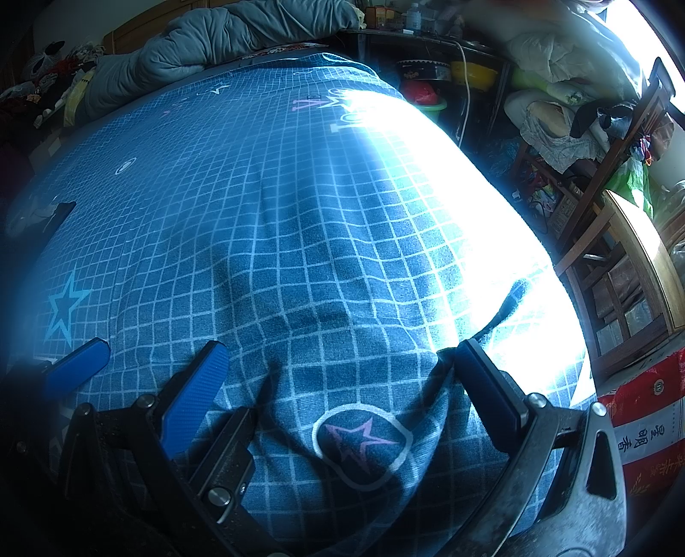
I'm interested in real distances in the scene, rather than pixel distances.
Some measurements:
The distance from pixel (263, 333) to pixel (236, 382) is 1.0 inches.
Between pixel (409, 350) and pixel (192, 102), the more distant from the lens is pixel (192, 102).
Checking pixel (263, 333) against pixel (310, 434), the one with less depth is pixel (310, 434).
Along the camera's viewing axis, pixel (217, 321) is 4.3 inches out.
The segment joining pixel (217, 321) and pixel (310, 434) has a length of 2.5 inches.
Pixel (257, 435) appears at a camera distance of 3.4 inches.
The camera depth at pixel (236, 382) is 3.8 inches.
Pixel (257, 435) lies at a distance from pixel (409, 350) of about 2.7 inches.
